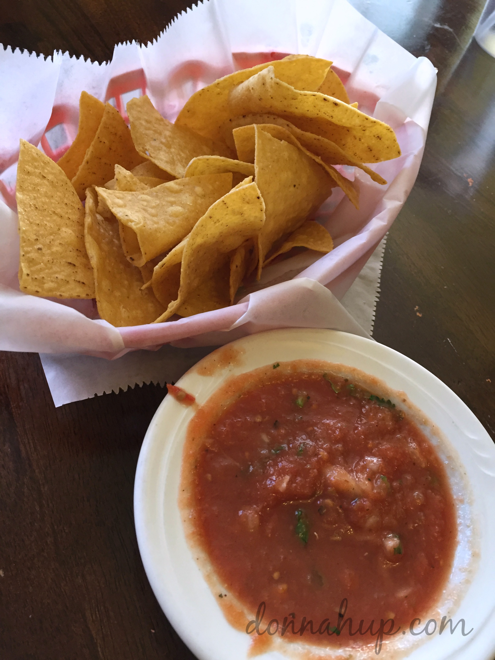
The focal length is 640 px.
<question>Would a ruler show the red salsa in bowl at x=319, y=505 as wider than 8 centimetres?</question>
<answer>Yep</answer>
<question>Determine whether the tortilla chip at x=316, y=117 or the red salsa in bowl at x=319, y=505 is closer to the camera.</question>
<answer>The red salsa in bowl</answer>
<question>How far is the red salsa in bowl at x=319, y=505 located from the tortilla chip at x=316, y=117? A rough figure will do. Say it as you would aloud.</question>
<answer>Seventeen centimetres</answer>
